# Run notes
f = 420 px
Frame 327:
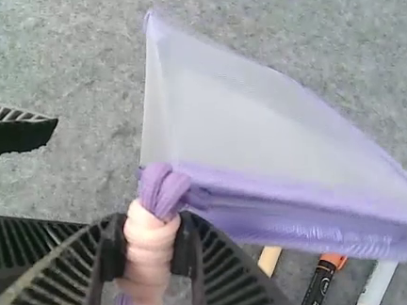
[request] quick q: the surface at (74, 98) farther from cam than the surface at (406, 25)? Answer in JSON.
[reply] {"value": false}
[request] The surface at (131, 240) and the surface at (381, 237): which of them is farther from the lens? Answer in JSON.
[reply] {"value": "surface at (381, 237)"}
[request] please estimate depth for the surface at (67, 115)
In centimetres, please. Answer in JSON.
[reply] {"value_cm": 32.5}
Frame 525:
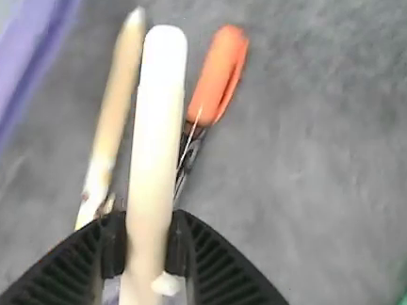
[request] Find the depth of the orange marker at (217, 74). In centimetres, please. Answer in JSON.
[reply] {"value_cm": 17.8}
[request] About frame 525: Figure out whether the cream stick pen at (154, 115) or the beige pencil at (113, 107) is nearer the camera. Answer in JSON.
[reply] {"value": "cream stick pen"}
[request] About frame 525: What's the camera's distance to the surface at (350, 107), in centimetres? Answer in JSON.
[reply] {"value_cm": 19.7}
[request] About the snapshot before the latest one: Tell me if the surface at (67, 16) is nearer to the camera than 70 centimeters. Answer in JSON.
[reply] {"value": true}
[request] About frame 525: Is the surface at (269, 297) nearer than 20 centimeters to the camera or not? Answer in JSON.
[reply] {"value": true}
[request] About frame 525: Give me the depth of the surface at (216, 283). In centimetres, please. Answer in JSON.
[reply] {"value_cm": 10.1}
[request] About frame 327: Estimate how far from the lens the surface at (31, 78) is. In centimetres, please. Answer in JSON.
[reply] {"value_cm": 33.7}
